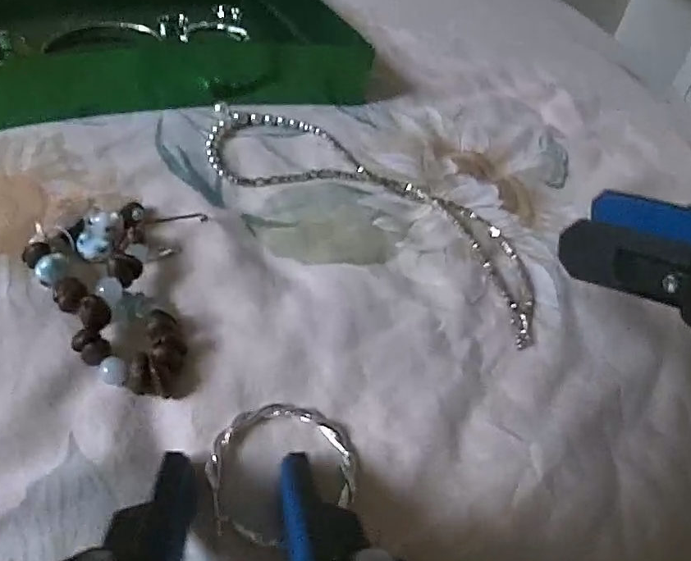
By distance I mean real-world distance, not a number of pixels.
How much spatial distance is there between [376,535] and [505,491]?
0.044 metres

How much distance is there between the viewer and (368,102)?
0.256 metres

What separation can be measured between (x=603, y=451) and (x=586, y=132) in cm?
24.5

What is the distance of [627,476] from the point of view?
0.154 meters

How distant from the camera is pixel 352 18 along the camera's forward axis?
0.337 metres

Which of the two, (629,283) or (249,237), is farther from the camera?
(249,237)

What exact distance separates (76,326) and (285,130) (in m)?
0.130

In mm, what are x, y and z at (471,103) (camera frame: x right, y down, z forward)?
(79, -106, 286)

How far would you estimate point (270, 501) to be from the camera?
114mm

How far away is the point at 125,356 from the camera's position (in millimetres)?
123

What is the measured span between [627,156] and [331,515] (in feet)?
1.121

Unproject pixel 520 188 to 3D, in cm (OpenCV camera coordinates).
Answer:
(8.8, -4.6, 23.7)

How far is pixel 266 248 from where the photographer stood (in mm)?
167

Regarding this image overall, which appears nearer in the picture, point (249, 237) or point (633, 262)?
point (633, 262)

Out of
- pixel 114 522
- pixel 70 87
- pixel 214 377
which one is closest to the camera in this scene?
pixel 114 522

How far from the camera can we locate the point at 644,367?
19.1 centimetres

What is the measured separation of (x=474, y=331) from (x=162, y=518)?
0.393 ft

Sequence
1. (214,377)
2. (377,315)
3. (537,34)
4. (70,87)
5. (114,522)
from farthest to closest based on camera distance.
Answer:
(537,34)
(70,87)
(377,315)
(214,377)
(114,522)

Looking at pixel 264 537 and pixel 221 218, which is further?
pixel 221 218

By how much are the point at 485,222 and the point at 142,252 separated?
5.45 inches

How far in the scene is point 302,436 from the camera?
12.8 centimetres

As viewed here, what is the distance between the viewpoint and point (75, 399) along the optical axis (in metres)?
0.115

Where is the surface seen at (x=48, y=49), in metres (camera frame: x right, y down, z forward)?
(-0.155, -0.135, 0.224)
